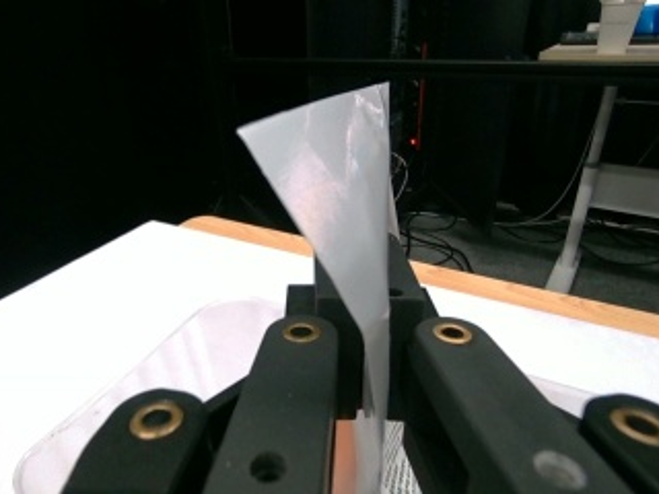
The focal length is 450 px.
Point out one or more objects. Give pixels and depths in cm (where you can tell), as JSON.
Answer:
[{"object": "packet", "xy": [340, 196]}, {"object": "container", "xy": [176, 361], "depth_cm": 21.7}]

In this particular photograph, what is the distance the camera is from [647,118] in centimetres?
145.2

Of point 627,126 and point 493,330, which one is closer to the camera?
point 493,330

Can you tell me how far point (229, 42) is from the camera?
1284mm

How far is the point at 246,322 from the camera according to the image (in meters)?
0.240

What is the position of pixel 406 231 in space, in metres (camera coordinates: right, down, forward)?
(0.317, -0.064, 1.869)

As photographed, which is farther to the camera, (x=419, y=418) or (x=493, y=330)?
(x=493, y=330)

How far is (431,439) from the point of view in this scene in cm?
7.1

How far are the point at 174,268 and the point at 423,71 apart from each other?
2.511ft

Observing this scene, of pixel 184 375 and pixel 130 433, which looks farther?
pixel 184 375

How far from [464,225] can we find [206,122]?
3.677ft

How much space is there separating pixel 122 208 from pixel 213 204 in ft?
1.171

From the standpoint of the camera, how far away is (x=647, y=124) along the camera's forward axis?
57.47 inches

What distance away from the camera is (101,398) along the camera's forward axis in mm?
184

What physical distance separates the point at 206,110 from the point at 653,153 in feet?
4.722

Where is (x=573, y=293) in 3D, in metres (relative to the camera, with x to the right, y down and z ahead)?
(0.777, 0.148, 1.454)

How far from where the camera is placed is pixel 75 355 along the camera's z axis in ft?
1.113

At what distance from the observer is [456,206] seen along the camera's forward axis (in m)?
1.743
